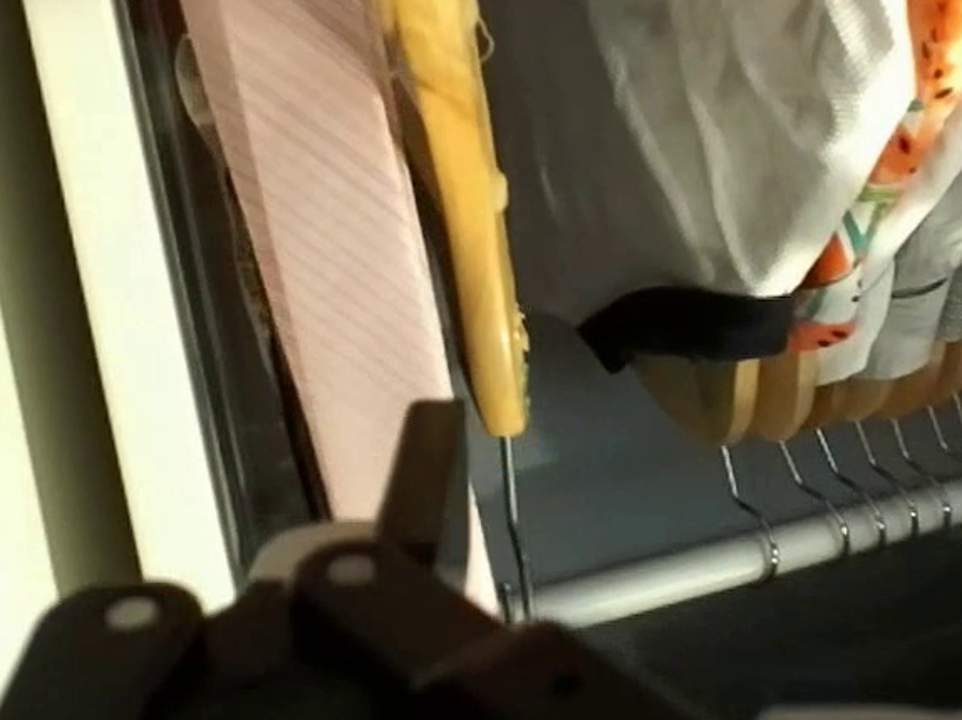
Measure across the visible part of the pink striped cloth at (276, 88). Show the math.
Actual size ≈ 4.3 cm
Edges: (211, 106), (385, 60)
Apparent size = √((385 − 211)² + (106 − 60)²) = 180 px
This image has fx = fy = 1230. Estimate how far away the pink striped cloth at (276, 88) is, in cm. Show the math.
Distance = focal length × actual size ÷ apparent size = 1230 × 4.3 ÷ 180 = 29.4 cm
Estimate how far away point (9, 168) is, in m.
0.271
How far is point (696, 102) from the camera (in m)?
0.526
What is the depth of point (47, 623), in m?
0.107
